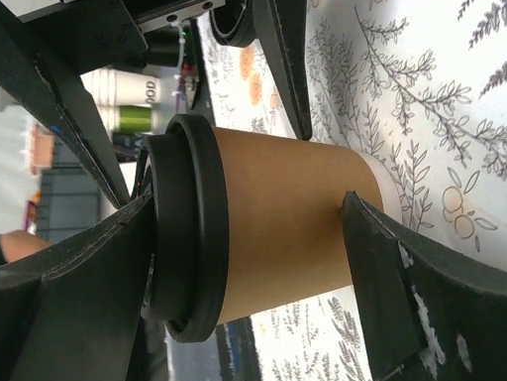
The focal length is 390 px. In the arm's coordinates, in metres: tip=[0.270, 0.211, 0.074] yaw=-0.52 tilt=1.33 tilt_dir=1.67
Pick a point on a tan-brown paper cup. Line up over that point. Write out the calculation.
Tan-brown paper cup: at (265, 248)
Spot straight below the gripper: (390, 198)
Offset right in the image ≈ 0.018 m (measured in the arm's xy plane; from this camera angle, the point appears left of the landing spot)
Offset up in the image ≈ -0.013 m
Image right, in the arm's axes = (cos(yaw), sin(yaw)) = (cos(-0.52), sin(-0.52)) = (0.868, -0.497)
Image up, in the arm's axes = (-sin(yaw), cos(yaw)) = (0.497, 0.868)
Move = offset right × image right + offset up × image up = 0.018 × (0.868, -0.497) + (-0.013) × (0.497, 0.868) = (0.009, -0.020) m
Target = tip + move = (0.270, 0.211) + (0.009, -0.020) = (0.279, 0.191) m
Distance to move = √(0.009² + (-0.020)²) = 0.022 m
Lined up to begin with (within 0.02 m)? 0.022 ≥ 0.02, so no
